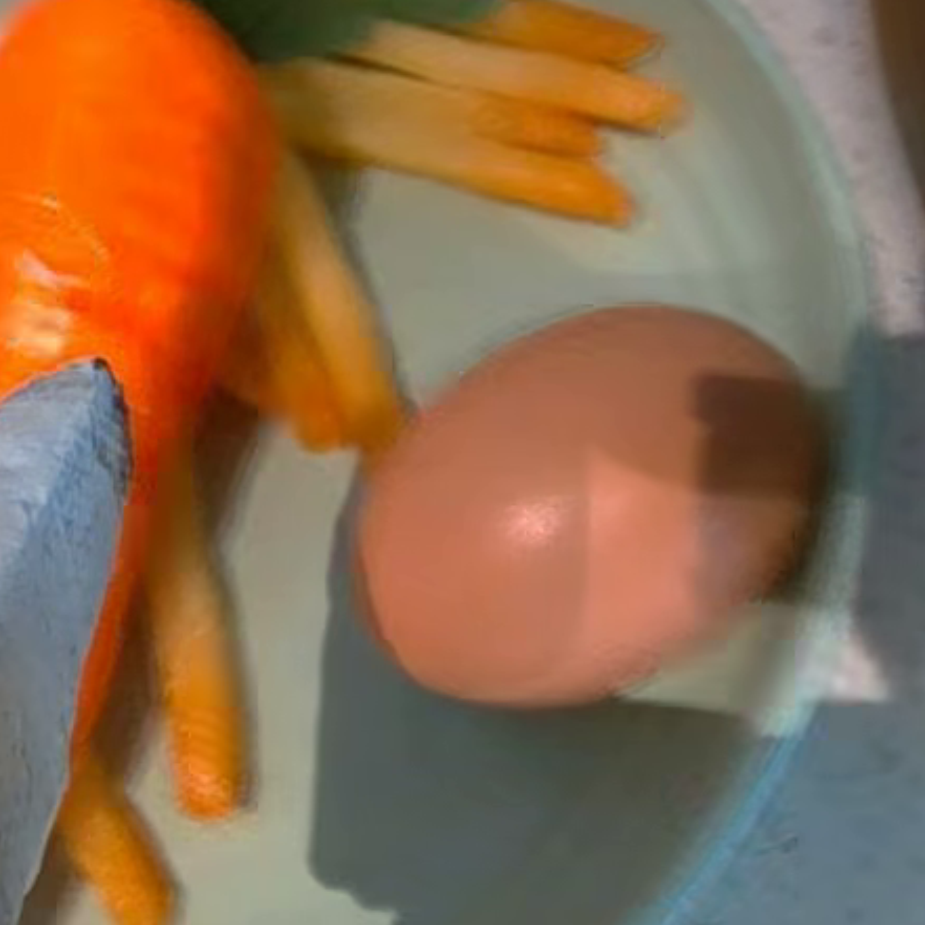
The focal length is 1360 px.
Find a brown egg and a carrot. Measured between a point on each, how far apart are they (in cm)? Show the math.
Brown egg: pixel (586, 510), depth ≈ 15.9 cm
Carrot: pixel (540, 22), depth ≈ 21.6 cm
Offset in the image plane ≈ 7.6 cm
Depth offset = 21.6 - 15.9 = 5.7 cm
Distance = √(offset in the image plane² + depth offset²) = √(7.6² + 5.7²) = 9.5 cm
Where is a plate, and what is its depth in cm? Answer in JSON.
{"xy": [466, 850], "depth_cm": 18.1}
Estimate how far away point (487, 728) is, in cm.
18.7
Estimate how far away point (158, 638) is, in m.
0.19
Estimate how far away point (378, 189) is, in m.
0.22
